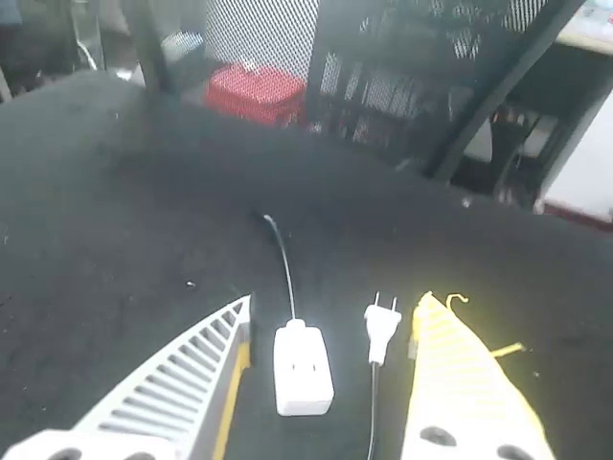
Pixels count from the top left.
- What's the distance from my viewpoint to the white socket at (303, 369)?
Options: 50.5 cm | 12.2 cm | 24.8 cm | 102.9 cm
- 24.8 cm
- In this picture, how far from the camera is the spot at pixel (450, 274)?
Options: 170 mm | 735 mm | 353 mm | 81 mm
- 353 mm
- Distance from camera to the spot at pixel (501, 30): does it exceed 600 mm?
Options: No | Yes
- No
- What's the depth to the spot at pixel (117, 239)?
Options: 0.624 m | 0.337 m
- 0.337 m
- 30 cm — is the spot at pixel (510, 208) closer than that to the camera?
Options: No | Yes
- No
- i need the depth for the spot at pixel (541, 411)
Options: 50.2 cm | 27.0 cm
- 27.0 cm
